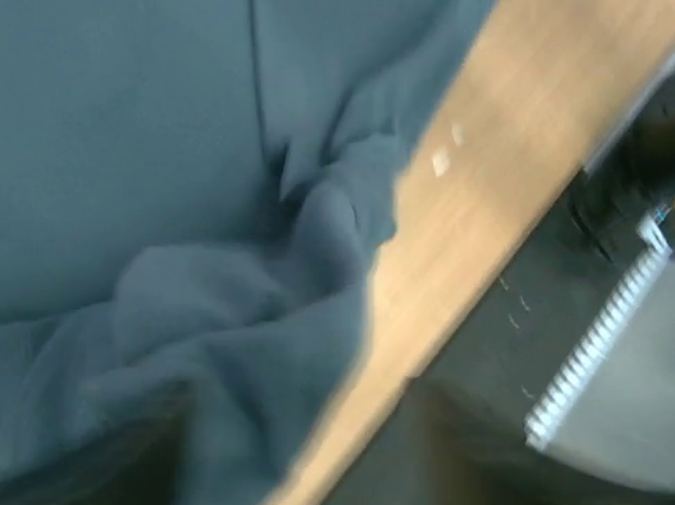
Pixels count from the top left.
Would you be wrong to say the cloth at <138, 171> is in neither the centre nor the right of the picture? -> no
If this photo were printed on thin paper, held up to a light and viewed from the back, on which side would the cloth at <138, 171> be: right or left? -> right
